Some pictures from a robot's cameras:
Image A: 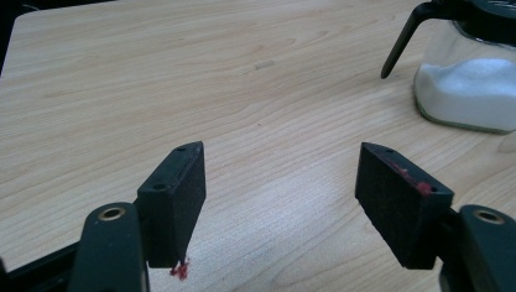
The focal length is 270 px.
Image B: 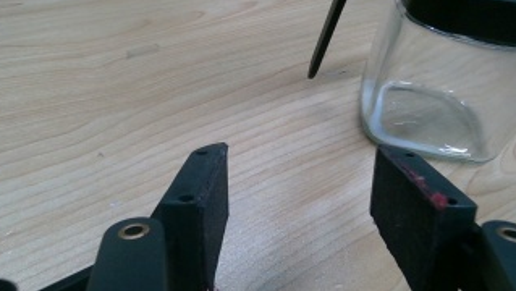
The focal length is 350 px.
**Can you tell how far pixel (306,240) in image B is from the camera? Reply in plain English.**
In camera coordinates, pixel (306,240) in image B has a depth of 14.0 centimeters.

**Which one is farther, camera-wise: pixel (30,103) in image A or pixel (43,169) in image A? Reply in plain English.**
Of pixel (30,103) in image A and pixel (43,169) in image A, the camera is farther from pixel (30,103) in image A.

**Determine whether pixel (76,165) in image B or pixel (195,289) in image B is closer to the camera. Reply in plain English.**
Between pixel (195,289) in image B and pixel (76,165) in image B, the nearer to the camera turns out to be pixel (195,289) in image B.

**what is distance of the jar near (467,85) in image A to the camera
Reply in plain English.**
The scene depth at the jar near (467,85) in image A is 18.8 centimeters.

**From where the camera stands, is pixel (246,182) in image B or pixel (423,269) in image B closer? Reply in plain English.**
Of pixel (246,182) in image B and pixel (423,269) in image B, the shallower in depth is pixel (423,269) in image B.

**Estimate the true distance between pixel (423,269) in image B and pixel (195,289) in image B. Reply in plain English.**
The distance of pixel (423,269) in image B from pixel (195,289) in image B is about 4.9 centimeters.

